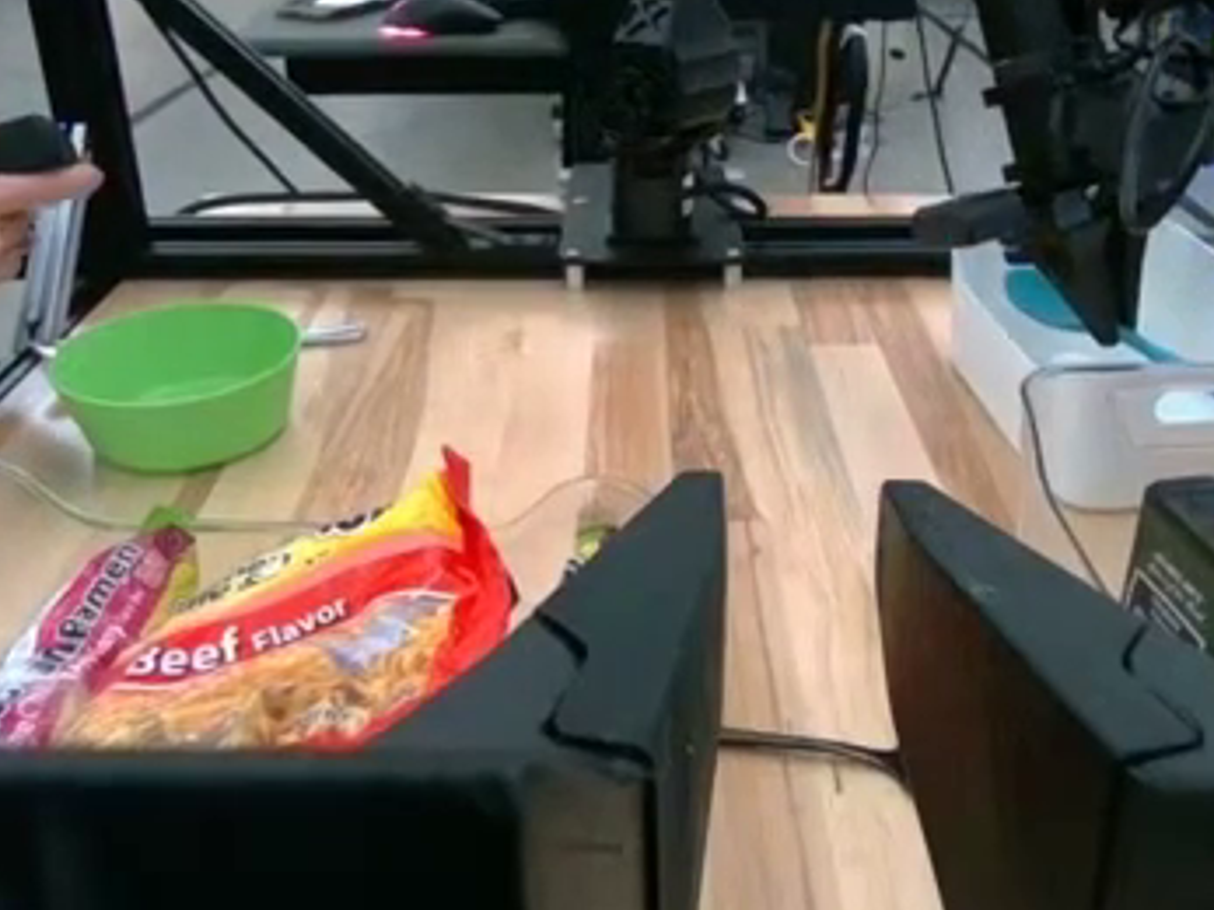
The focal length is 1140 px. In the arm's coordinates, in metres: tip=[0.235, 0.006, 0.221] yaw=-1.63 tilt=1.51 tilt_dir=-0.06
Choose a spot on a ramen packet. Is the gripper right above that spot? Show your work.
Ramen packet: at (355, 621)
Spot straight below the gripper: below the image
Gap right in the image ≈ -0.093 m
Gap up in the image ≈ 0.132 m
Image right, in the arm's axes = (cos(yaw), sin(yaw)) = (cos(-1.63), sin(-1.63)) = (-0.059, -0.998)
Image up, in the arm's axes = (-sin(yaw), cos(yaw)) = (0.998, -0.059)
Move = gap right * image right + gap up * image up = -0.093 * (-0.059, -0.998) + 0.132 * (0.998, -0.059) = (0.137, 0.085) m
Goal = tip + move = (0.235, 0.006) + (0.137, 0.085) = (0.372, 0.091) m
Length of the move = sqrt(0.137^2 + 0.085^2) = 0.161 m
Lined up (within 0.02 m)? 0.161 >= 0.02, so no
